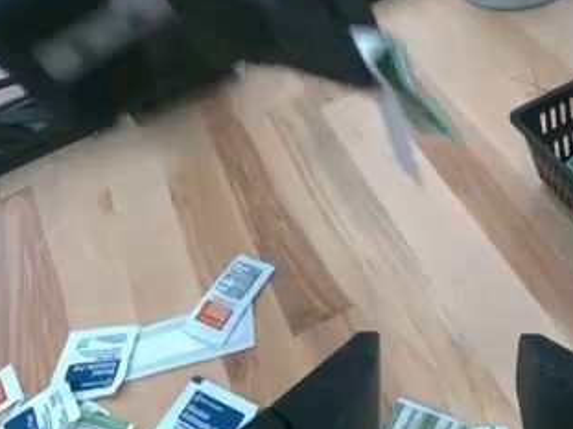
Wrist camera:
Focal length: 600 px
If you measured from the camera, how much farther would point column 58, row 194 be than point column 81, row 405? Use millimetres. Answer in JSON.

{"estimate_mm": 148}

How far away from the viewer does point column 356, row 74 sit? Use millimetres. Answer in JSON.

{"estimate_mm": 172}

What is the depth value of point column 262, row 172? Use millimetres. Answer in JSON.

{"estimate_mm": 454}

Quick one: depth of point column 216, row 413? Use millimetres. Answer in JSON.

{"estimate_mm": 337}

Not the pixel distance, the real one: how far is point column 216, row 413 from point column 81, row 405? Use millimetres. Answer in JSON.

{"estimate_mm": 86}

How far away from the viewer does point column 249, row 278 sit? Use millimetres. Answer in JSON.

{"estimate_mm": 391}

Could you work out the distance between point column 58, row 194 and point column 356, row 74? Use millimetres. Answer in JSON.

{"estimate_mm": 400}

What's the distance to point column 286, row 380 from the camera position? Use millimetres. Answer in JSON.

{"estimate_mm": 335}

